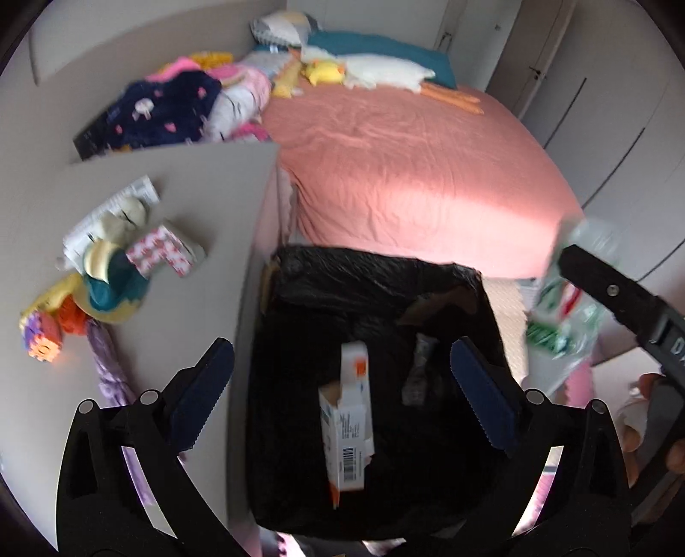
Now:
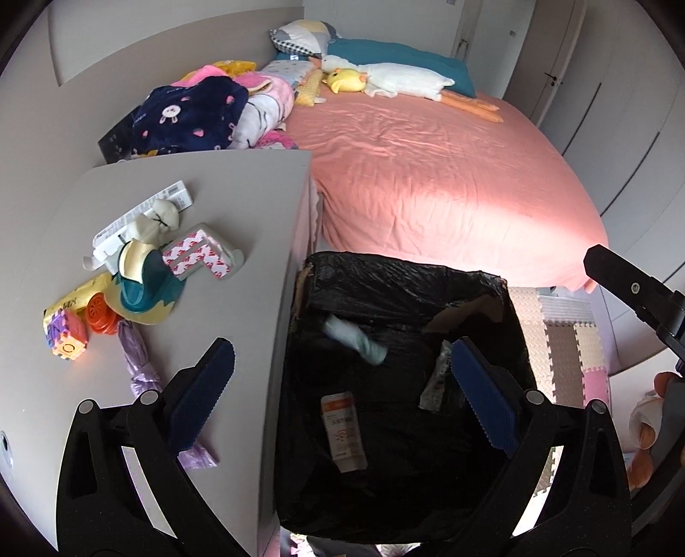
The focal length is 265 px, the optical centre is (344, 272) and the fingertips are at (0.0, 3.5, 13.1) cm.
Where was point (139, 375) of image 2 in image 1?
[106, 374]
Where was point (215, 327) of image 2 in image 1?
[179, 325]
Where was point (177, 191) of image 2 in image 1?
[144, 188]
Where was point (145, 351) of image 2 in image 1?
[113, 350]
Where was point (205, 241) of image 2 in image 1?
[168, 238]
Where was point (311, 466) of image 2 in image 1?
[282, 461]
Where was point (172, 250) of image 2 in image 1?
[136, 247]
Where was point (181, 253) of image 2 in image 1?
[145, 250]
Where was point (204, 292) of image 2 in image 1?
[168, 290]
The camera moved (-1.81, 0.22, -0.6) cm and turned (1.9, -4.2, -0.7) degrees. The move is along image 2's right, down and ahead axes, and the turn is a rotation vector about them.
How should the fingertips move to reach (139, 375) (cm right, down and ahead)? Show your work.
In image 1: (106, 374)
Lens distortion: too large to triangulate
Depth by eye ≈ 15.3 cm
Right of the camera ≈ -16.5 cm
Down from the camera ≈ 8.3 cm
Offset = (right, down, depth) - fingertips = (-16.5, 8.3, 15.3) - (0.0, 3.5, 13.1) = (-16.5, 4.8, 2.2) cm
Between the fingers? no
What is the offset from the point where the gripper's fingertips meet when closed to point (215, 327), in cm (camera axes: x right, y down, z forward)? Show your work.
In image 1: (179, 325)
Lens distortion: too large to triangulate
Depth by eye ≈ 21.0 cm
Right of the camera ≈ -11.3 cm
Down from the camera ≈ 4.9 cm
Offset = (right, down, depth) - fingertips = (-11.3, 4.9, 21.0) - (0.0, 3.5, 13.1) = (-11.3, 1.4, 7.9) cm
Between the fingers? no
